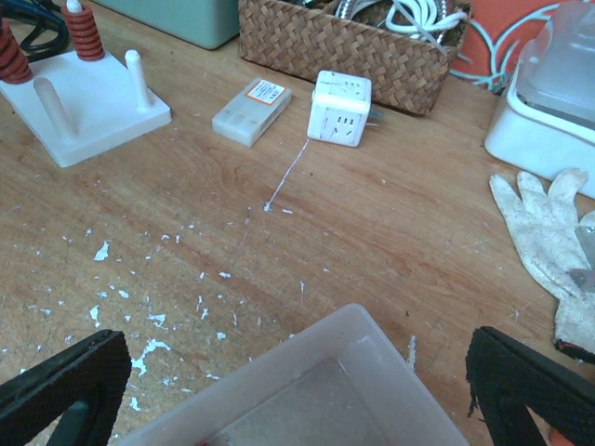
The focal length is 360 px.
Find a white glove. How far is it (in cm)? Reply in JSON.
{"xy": [542, 220], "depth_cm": 35.8}
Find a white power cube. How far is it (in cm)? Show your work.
Location: (341, 97)
Edges: (333, 142), (346, 75)
Span in pixels = √((346 − 333)² + (142 − 75)²) = 68 px
Real span ≈ 7.0 cm
Depth = focal length × real span / span in pixels = 360 × 7.0 / 68 = 37.1 cm
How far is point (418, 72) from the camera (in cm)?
39.1
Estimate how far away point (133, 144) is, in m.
0.365
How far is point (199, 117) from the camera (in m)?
0.400
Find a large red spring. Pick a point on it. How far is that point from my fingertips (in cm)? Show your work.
Where the fingertips would meet: pixel (297, 345), depth ≈ 9.6 cm
Large red spring: pixel (81, 25), depth ≈ 38.1 cm
Ahead = object depth − fingertip depth = 38.1 − 9.6 = 28.5 cm
Right of the fingertips ≈ -22.8 cm
Down from the fingertips ≈ -24.2 cm
Straight-line distance = √(ahead² + right² + down²) = √(28.5² + (-22.8)² + (-24.2)²) = 43.8 cm
